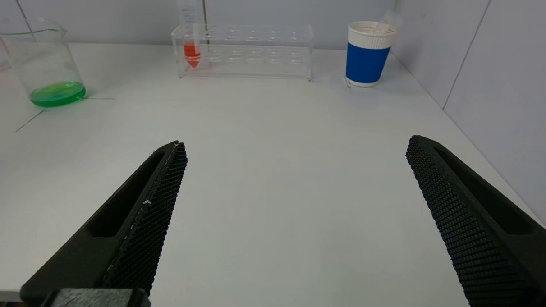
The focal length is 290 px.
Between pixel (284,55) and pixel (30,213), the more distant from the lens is pixel (284,55).
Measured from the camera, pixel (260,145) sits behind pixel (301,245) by twelve centimetres.
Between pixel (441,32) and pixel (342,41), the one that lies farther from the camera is pixel (342,41).
